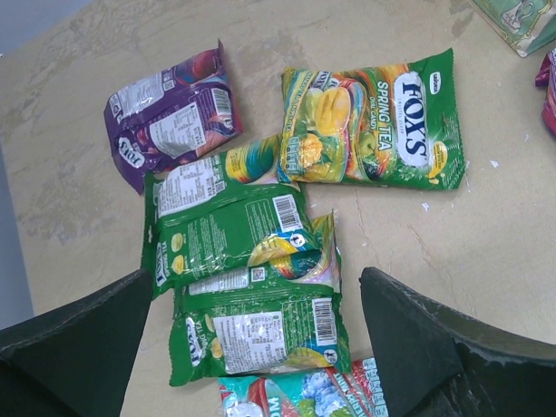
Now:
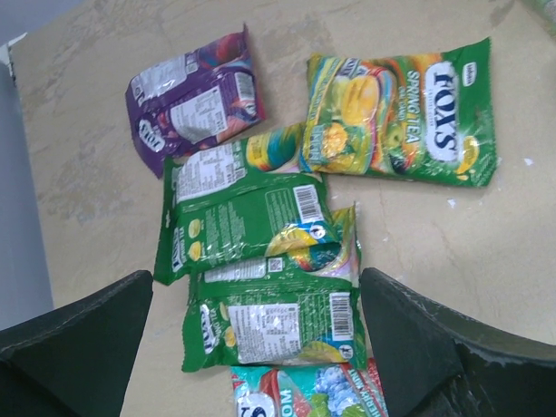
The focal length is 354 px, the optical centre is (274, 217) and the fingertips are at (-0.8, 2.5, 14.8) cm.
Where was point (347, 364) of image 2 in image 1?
[333, 369]
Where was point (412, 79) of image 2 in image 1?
[382, 89]
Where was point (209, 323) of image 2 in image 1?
[196, 335]
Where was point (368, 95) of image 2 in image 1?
[341, 106]
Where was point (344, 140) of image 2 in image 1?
[319, 150]
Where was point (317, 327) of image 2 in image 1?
[301, 334]
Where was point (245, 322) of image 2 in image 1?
[230, 332]
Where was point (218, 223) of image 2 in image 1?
[200, 236]
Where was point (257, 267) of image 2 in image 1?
[240, 278]
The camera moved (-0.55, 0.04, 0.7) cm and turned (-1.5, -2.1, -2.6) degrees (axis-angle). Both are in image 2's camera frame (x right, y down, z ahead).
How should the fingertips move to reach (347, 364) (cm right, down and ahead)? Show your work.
Match in image 1: (333, 369)
Lens distortion: small
Without the rotation = (333, 369) rotated by (1.5, 2.1, 2.6) degrees = (339, 362)
Shift in x = 339 − 347 = -8 px, too small to triangulate
Depth by eye ≈ 27.3 cm
Right of the camera ≈ 5.7 cm
Down from the camera ≈ 11.5 cm
Offset = (right, down, depth) − fingertips = (5.7, 11.5, 27.3) − (-0.8, 2.5, 14.8) = (6.5, 9.0, 12.5) cm
If I closed now, would that point be between the fingertips? no
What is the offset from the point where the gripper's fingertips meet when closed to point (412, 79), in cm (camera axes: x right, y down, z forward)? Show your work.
Match in image 1: (382, 89)
Lens distortion: small
Without the rotation = (382, 89) rotated by (1.5, 2.1, 2.6) degrees = (404, 82)
Shift in x = 404 − 412 = -8 px, too small to triangulate
Depth by eye ≈ 31.1 cm
Right of the camera = (x − centre x) × depth ÷ focal length = (412 − 274) × 31.1 ÷ 354 = 12.1 cm
Down from the camera = (y − centre y) × depth ÷ focal length = (79 − 217) × 31.1 ÷ 354 = -12.1 cm
Offset = (right, down, depth) − fingertips = (12.1, -12.1, 31.1) − (-0.8, 2.5, 14.8) = (12.9, -14.6, 16.3) cm
If I closed now, would that point be between the fingertips? no
